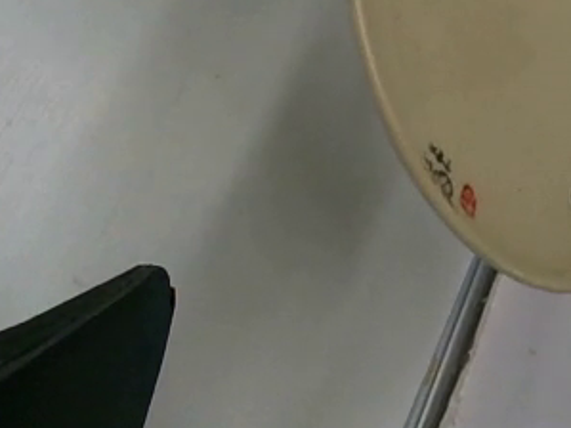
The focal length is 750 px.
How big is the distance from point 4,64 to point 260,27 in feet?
0.428

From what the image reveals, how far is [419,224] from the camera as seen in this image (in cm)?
45.2

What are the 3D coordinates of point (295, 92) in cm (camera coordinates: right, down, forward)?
(0.6, -6.8, 42.1)

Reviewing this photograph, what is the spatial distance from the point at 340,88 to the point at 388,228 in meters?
0.086

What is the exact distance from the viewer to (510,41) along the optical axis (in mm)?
228

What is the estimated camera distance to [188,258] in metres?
0.388

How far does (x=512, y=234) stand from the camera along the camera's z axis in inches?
7.92

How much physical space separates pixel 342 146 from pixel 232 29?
8.9cm

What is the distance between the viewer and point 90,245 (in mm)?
368

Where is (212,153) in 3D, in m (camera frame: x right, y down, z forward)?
(-0.036, -0.031, 0.398)

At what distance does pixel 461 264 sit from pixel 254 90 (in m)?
0.169

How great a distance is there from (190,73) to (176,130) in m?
0.031

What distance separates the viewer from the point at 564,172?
0.228 metres

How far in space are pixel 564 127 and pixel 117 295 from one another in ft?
0.531

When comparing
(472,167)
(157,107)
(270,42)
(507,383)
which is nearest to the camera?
(472,167)

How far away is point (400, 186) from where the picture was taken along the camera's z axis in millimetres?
447

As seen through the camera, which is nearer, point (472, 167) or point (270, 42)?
point (472, 167)

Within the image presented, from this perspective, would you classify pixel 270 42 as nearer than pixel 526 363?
Yes

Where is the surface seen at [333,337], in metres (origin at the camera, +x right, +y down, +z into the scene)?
(0.028, 0.068, 0.420)

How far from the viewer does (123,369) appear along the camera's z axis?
0.133m

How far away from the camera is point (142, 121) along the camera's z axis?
0.383m

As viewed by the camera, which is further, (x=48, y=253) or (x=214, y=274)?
(x=214, y=274)

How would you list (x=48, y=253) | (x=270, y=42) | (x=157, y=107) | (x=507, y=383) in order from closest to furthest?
1. (x=48, y=253)
2. (x=157, y=107)
3. (x=270, y=42)
4. (x=507, y=383)
